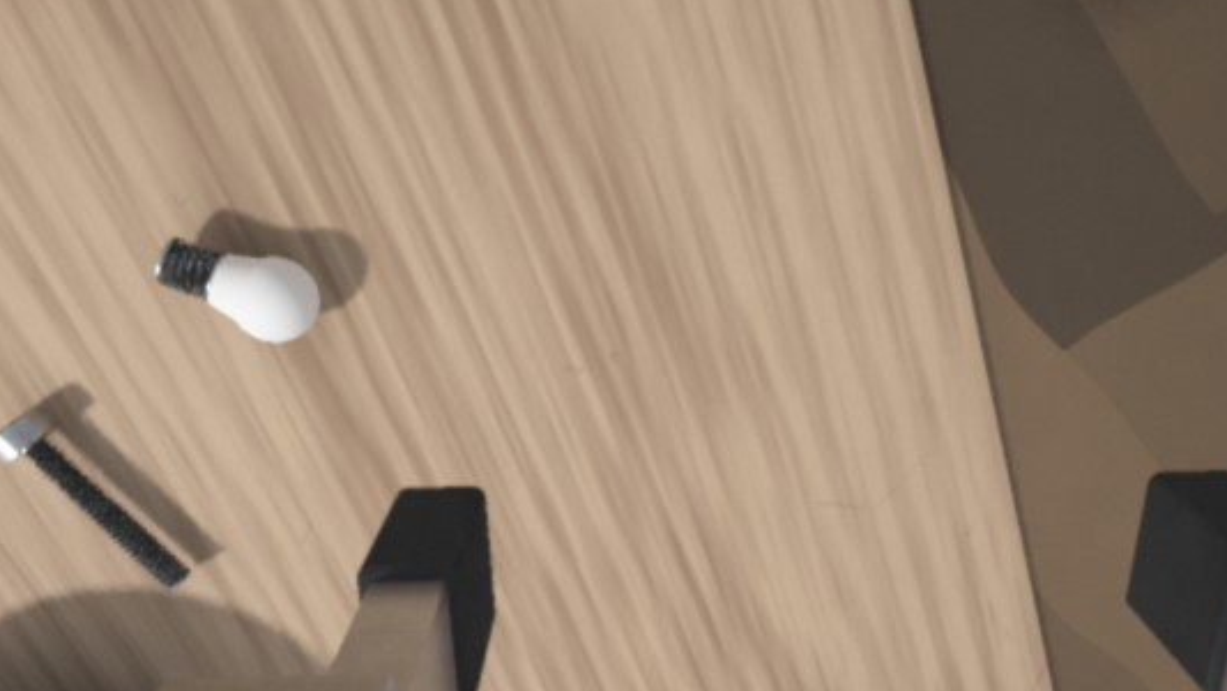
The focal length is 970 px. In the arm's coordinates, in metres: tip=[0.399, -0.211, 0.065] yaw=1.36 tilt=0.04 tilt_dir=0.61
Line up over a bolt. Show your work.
Bolt: at (86, 494)
Going straight down, the gripper lands at: (698, 254)
Error right in the image: about -0.152 m
Error up in the image: about -0.054 m
Image right, in the arm's axes = (cos(yaw), sin(yaw)) = (cos(1.36), sin(1.36)) = (0.209, 0.978)
Image up, in the arm's axes = (-sin(yaw), cos(yaw)) = (-0.978, 0.209)
Move = error right * image right + error up * image up = -0.152 * (0.209, 0.978) + (-0.054) * (-0.978, 0.209) = (0.021, -0.160) m
Target = tip + move = (0.399, -0.211) + (0.021, -0.160) = (0.420, -0.371) m
Length of the move = sqrt(0.021^2 + (-0.160)^2) = 0.161 m
Already lined up (within 0.02 m)? 0.161 >= 0.02, so no
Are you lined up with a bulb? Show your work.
Bulb: at (242, 289)
Going straight down, the gripper lands at: (698, 254)
Error right in the image: about -0.103 m
Error up in the image: about -0.002 m
Image right, in the arm's axes = (cos(yaw), sin(yaw)) = (cos(1.36), sin(1.36)) = (0.209, 0.978)
Image up, in the arm's axes = (-sin(yaw), cos(yaw)) = (-0.978, 0.209)
Move = error right * image right + error up * image up = -0.103 * (0.209, 0.978) + (-0.002) * (-0.978, 0.209) = (-0.020, -0.101) m
Target = tip + move = (0.399, -0.211) + (-0.020, -0.101) = (0.379, -0.312) m
Length of the move = sqrt((-0.020)^2 + (-0.101)^2) = 0.103 m
Lined up (within 0.02 m)? 0.103 >= 0.02, so no
